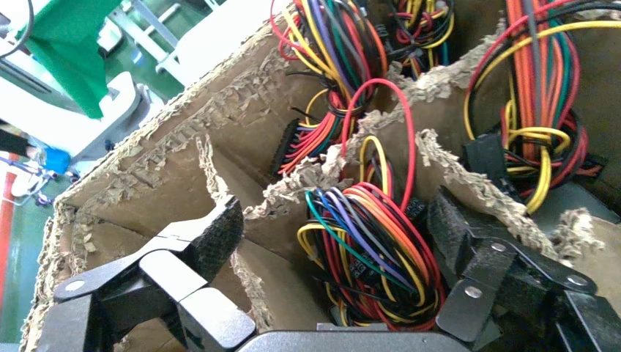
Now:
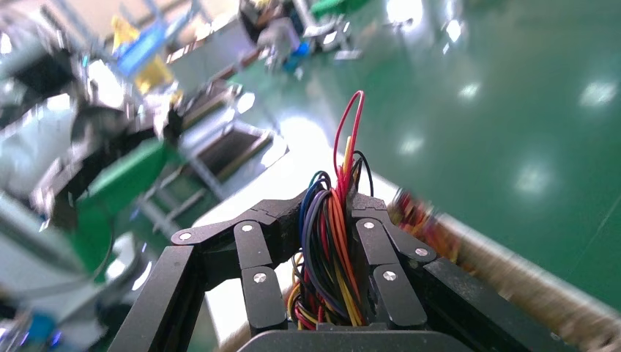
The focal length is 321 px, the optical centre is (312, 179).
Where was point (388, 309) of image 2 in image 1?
on the gripper
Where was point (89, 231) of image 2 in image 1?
[68, 54]
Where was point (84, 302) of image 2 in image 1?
[93, 141]
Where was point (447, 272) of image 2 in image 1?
on the gripper
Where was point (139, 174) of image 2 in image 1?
out of view
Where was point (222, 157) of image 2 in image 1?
out of view
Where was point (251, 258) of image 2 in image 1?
on the gripper
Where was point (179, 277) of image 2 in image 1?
on the gripper
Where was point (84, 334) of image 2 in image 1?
hidden
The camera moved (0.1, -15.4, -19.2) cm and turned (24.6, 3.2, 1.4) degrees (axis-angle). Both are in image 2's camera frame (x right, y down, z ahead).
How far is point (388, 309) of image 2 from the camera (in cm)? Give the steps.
In image 1: it moves with the camera, so can't triangulate
Depth ≈ 7.7 cm
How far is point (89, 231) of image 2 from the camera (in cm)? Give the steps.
In image 1: (68, 54)
Lens distortion: small
With the camera's turn undone = (68, 54) rotated by (-24.6, -3.2, -1.4) degrees = (55, 201)
Shift in x = 55 − 89 = -34 px
Pixels from centre = 55 − 312 = -257 px
Depth = (focal length × move right − pixels from centre × move ahead) / shift = (321 × 0.1 − (-257) × (-19.2)) / (-34) = (32.1 − 4934.4) / (-34) = -4902.3 / (-34) = 144.2 cm
